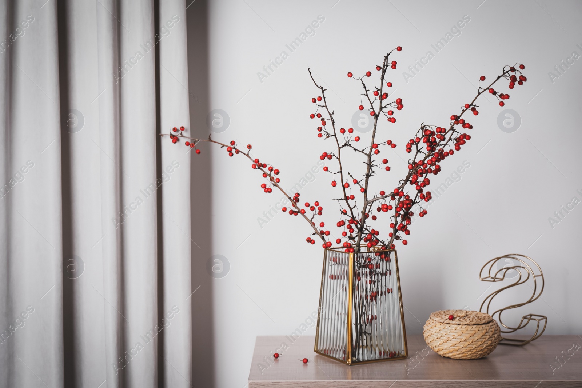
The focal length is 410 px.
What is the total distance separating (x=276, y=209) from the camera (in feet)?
4.45

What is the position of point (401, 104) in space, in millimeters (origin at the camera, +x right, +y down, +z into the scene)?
(284, -232, 1047)

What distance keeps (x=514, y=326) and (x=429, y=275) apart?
1.09ft

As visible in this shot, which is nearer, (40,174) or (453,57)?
(40,174)

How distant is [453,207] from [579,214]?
432 mm

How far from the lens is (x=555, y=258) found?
1.38 meters

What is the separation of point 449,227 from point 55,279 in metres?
1.21

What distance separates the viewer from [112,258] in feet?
3.68

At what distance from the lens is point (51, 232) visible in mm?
1094

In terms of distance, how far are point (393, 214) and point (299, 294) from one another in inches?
16.3

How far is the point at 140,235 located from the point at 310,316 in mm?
603

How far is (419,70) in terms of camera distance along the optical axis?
1383 millimetres

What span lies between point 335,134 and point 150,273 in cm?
68

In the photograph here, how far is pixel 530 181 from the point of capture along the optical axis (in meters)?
1.38

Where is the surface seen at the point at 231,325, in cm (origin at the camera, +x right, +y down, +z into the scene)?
(-20, 44, 135)

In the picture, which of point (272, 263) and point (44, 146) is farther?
point (272, 263)

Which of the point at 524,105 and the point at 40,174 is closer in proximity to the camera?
the point at 40,174

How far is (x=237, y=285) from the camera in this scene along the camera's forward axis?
1351 millimetres

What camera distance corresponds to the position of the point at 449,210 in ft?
4.53

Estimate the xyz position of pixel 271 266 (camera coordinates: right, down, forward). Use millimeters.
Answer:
(-66, 241, 1357)

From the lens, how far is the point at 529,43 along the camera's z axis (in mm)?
1389
